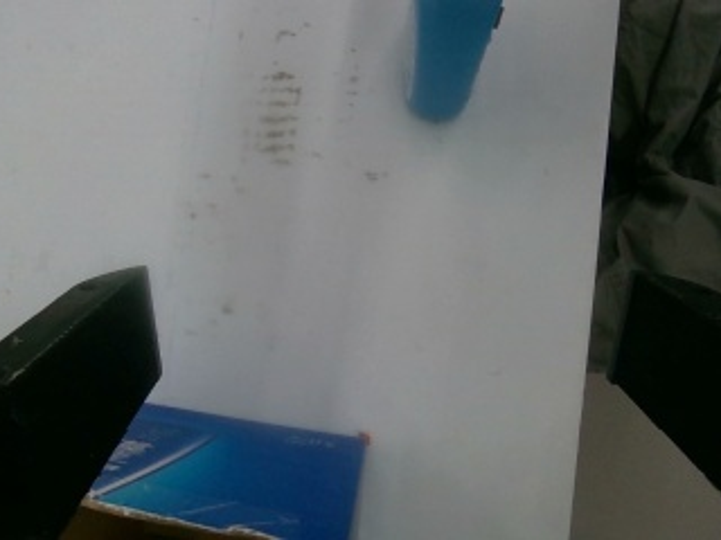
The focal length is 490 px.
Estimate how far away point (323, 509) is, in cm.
23.0
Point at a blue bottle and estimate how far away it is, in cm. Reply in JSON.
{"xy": [454, 23], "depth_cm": 23.5}
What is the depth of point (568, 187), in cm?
34.4
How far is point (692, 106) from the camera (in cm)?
44.0
